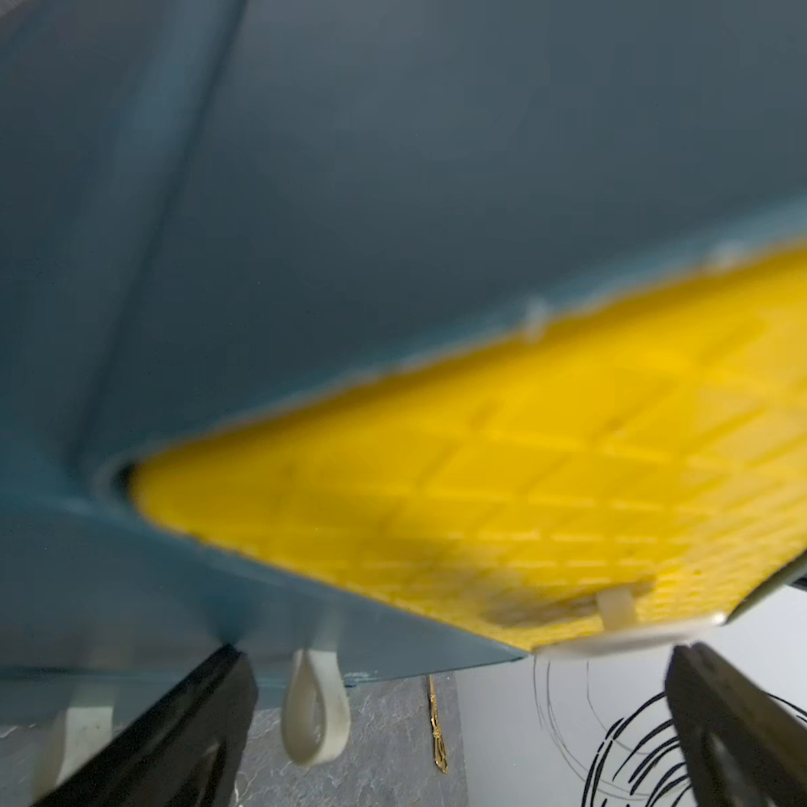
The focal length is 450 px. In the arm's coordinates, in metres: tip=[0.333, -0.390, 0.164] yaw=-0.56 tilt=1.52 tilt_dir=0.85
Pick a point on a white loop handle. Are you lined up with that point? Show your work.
White loop handle: pixel (314, 706)
Where the gripper would land if it went straight down: (303, 691)
Offset right in the picture ≈ 0.005 m
Offset up in the picture ≈ -0.002 m
Picture right, in the arm's axes = (cos(yaw), sin(yaw)) = (cos(-0.56), sin(-0.56)) = (0.847, -0.531)
Picture up, in the arm's axes = (-sin(yaw), cos(yaw)) = (0.531, 0.847)
Move = offset right · picture right + offset up · picture up = 0.005 · (0.847, -0.531) + (-0.002) · (0.531, 0.847) = (0.003, -0.004) m
New position = tip + move = (0.333, -0.390) + (0.003, -0.004) = (0.336, -0.394) m
Length of the move = √(0.003² + (-0.004)²) = 0.005 m
Lined up (within 0.02 m)? 0.005 < 0.02, so yes
